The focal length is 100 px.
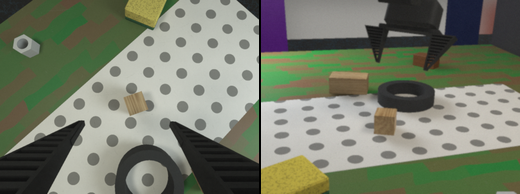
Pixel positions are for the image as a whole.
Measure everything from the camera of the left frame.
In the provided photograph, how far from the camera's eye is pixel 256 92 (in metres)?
0.196

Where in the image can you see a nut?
[23, 44]

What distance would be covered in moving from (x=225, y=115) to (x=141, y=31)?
0.761ft

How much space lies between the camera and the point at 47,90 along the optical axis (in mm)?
192

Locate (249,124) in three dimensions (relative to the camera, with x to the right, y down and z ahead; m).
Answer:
(0.227, 0.051, 0.190)

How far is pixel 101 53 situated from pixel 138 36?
3.31 inches

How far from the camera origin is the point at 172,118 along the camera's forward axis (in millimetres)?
189

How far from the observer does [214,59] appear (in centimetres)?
20.2

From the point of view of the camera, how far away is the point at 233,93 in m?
0.195

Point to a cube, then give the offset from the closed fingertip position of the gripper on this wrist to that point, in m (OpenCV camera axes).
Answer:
(135, 103), offset (0.012, -0.012, 0.072)

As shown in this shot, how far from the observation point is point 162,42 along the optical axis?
0.204 metres

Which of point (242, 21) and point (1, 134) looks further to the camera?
point (242, 21)

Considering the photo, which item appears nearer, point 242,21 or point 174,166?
point 174,166

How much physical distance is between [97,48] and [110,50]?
27 mm

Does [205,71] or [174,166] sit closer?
[174,166]

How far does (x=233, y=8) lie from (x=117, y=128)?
35.0 cm

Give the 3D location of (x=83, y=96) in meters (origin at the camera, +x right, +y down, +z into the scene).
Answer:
(-0.088, -0.002, 0.191)

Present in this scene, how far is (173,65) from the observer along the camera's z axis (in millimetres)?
200

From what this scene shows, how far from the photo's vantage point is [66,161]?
17.9 cm
